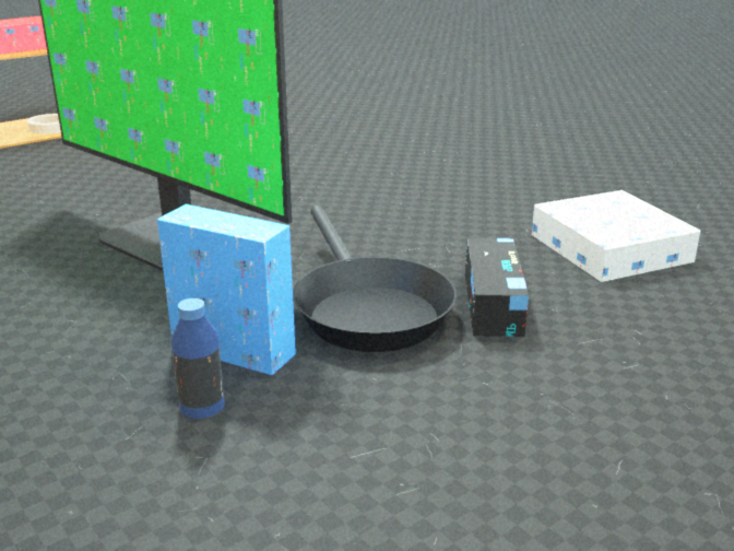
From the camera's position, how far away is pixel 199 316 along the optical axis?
95.9 centimetres

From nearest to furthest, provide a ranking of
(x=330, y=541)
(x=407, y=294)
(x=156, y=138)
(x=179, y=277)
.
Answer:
(x=330, y=541), (x=179, y=277), (x=407, y=294), (x=156, y=138)

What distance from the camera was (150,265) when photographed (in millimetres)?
1383

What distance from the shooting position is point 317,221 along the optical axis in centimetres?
140.1

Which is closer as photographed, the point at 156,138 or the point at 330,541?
the point at 330,541

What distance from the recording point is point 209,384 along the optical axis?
0.987 m

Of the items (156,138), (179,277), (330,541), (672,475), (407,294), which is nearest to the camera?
(330,541)

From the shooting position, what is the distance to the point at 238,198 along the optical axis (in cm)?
129.8

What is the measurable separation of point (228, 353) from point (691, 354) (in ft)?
2.095

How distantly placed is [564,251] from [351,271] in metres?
0.386

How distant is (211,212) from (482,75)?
5.846 feet

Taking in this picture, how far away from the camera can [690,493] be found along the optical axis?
2.867 feet

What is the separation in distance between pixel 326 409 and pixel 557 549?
0.337m

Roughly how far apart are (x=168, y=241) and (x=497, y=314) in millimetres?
461

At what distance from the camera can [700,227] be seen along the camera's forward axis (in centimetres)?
153.3

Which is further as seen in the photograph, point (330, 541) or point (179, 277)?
point (179, 277)

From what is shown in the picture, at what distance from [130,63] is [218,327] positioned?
1.740ft

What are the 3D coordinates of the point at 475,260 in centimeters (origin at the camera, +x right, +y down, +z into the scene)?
(16.6, -2.2, 124.5)

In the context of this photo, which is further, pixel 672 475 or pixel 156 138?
pixel 156 138

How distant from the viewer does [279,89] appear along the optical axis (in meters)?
1.155

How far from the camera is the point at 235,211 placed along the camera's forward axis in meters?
1.604

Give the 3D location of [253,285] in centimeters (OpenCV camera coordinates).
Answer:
(-14.2, 1.3, 103.6)

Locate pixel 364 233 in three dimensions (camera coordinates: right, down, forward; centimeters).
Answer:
(-0.5, -7.7, 150.8)
